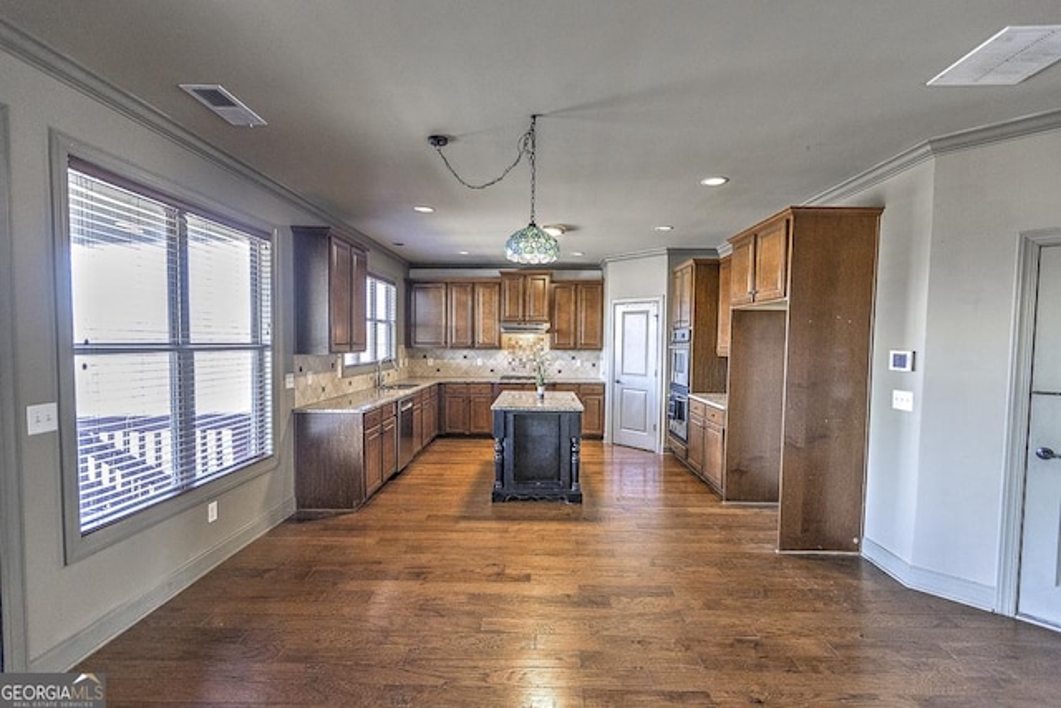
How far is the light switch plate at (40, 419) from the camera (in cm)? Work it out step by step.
Opposite edges: (41, 403), (41, 434)
Physical span: about 13.2 cm
Apparent span = 434 - 403 = 31 px
Focal length: about 480 px
Distance from the camera = focal length * physical span / apparent span = 480 * 13.2 / 31 = 204.4 cm
